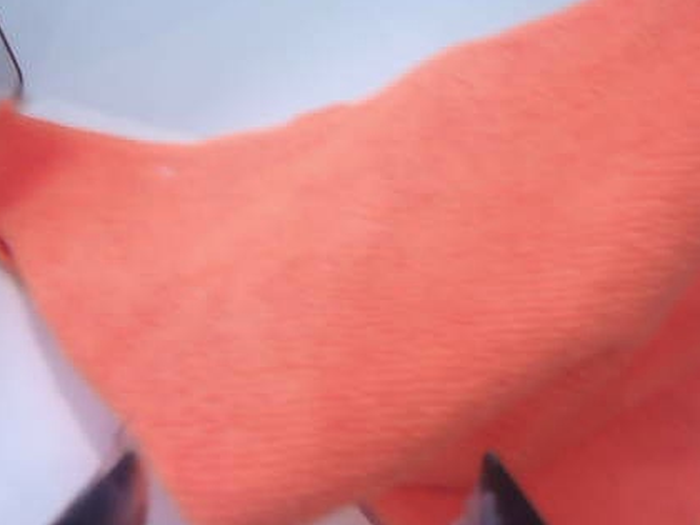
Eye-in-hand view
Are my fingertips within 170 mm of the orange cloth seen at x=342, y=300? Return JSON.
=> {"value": true}
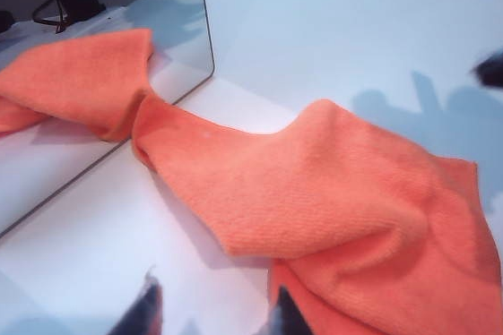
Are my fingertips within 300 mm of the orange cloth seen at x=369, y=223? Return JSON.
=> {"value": true}
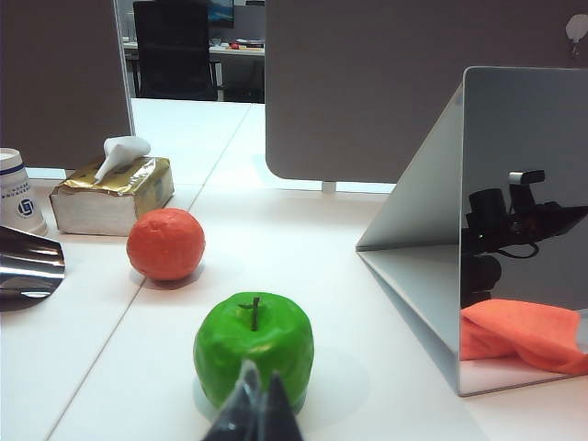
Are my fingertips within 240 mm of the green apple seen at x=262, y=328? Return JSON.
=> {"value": true}
